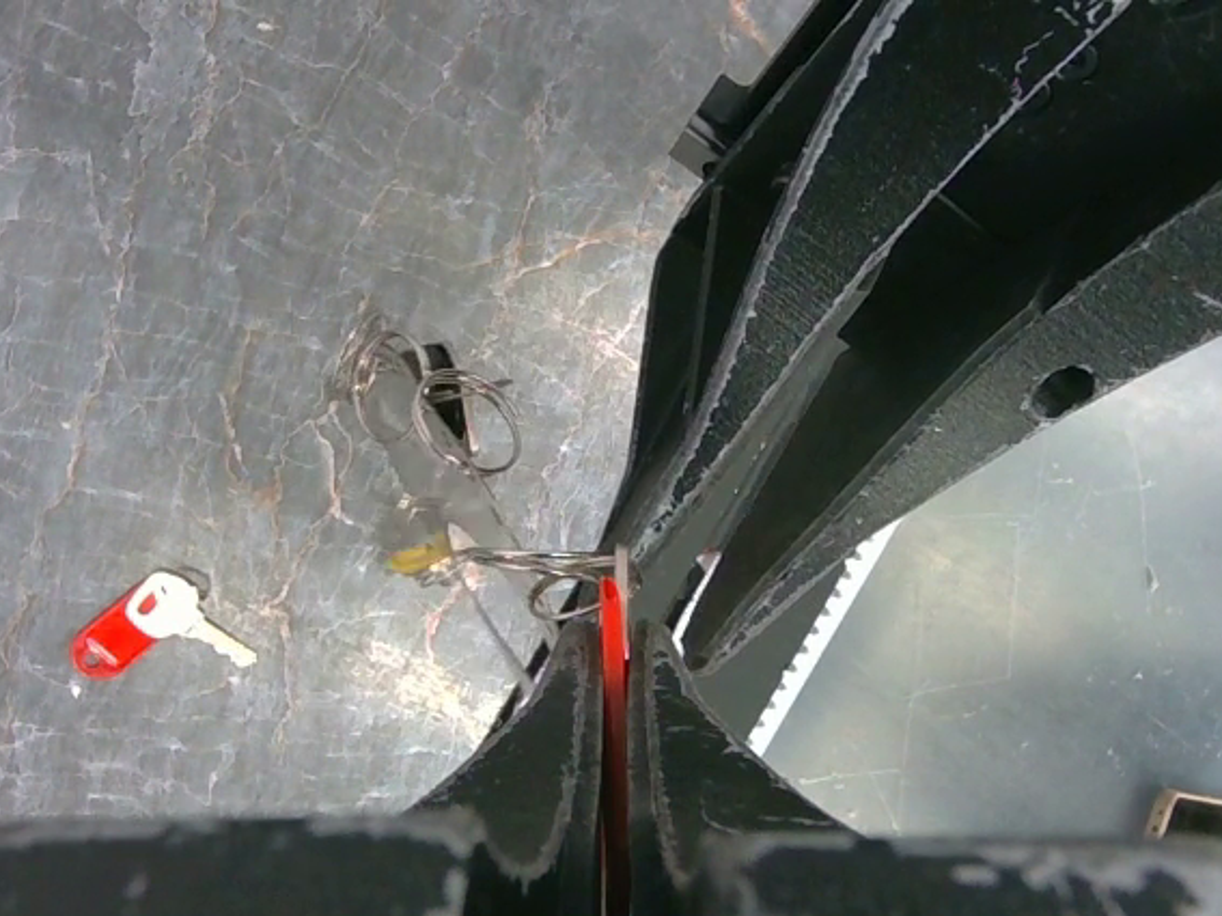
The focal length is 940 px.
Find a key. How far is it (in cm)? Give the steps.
Position in the image: (162, 604)
Edge pixels: (135, 591), (250, 649)
Span in the image = √((250 − 135)² + (649 − 591)²) = 129 px
True span ≈ 5.0 cm
Depth = focal length × true span / span in the image = 940 × 5.0 / 129 = 36.4 cm
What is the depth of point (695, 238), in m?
0.18
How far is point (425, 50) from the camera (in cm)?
37.2
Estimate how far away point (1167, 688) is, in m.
0.56
